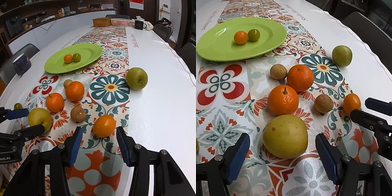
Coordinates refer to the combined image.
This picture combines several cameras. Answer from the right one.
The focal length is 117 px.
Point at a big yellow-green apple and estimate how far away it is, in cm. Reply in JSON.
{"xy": [285, 136], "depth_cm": 10.3}
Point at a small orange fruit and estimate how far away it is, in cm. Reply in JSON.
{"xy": [240, 37], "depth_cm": 20.2}
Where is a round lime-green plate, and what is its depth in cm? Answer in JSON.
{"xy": [217, 46], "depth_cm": 21.3}
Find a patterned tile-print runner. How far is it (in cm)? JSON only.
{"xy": [223, 109], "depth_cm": 15.4}
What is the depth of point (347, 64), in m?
0.218
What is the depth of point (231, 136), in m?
0.138
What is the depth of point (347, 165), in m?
0.065
